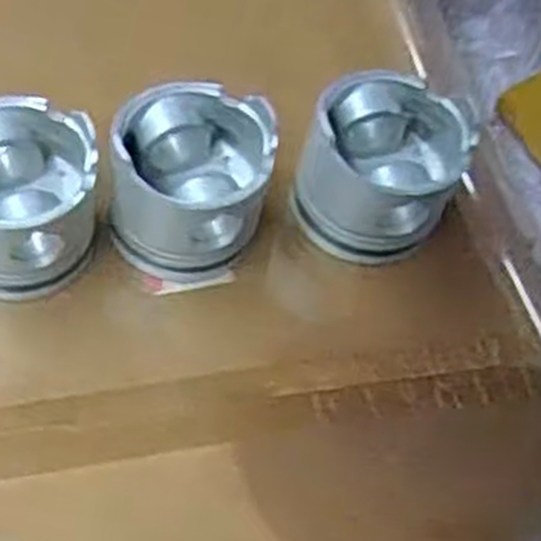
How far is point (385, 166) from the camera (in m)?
0.561
